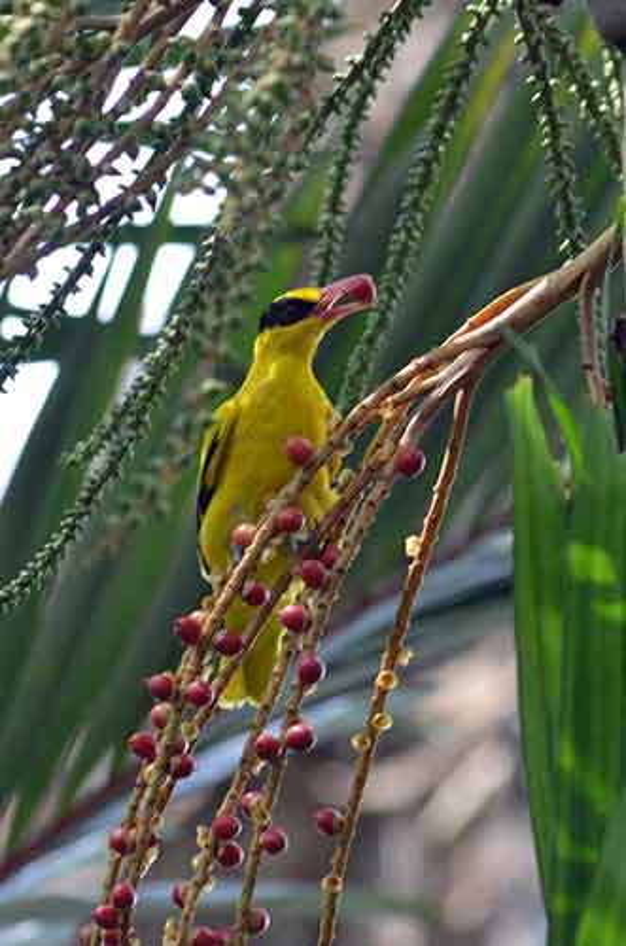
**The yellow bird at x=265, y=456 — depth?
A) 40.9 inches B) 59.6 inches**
B

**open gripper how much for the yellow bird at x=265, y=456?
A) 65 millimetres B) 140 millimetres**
A

